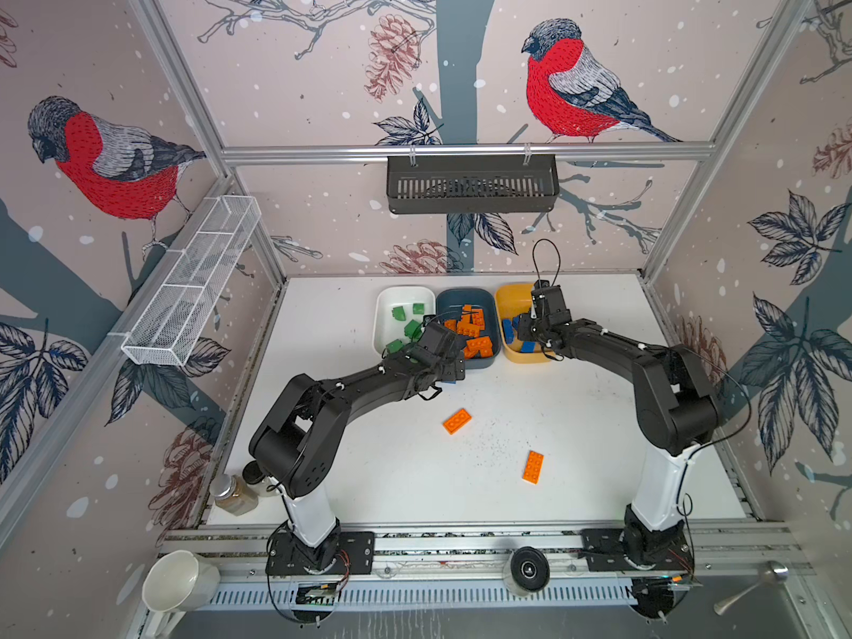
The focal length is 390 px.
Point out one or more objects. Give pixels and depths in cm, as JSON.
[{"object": "blue lego brick", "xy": [509, 341], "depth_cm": 105.4}, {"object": "orange lego brick", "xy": [483, 344], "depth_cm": 104.1}, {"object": "orange lego brick lone", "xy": [534, 461], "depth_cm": 85.6}, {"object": "orange lego brick tilted", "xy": [460, 418], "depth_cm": 92.0}]
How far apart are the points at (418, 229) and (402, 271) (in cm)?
17.0
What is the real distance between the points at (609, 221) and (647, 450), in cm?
74.9
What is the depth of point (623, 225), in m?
1.146
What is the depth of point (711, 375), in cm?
98.9
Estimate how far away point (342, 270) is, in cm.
126.9
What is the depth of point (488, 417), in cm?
92.8
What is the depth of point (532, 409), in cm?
94.6
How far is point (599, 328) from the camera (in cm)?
70.8
